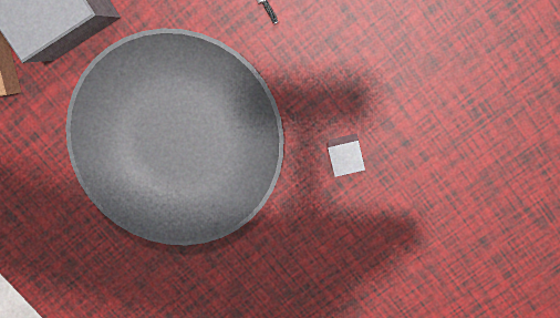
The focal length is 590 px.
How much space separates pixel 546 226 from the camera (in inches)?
16.48

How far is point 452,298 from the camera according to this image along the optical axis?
0.437 meters

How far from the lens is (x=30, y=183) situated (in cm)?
45.1

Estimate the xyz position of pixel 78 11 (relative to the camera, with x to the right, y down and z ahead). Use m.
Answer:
(-0.122, -0.089, 0.376)

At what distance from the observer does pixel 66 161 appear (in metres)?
0.445

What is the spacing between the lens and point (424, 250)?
43.2 cm

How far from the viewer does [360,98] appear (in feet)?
1.359

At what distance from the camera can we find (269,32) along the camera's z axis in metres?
0.412

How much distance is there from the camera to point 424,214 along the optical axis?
1.398 feet

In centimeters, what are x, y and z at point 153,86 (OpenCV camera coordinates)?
(-8.7, -5.0, 42.4)
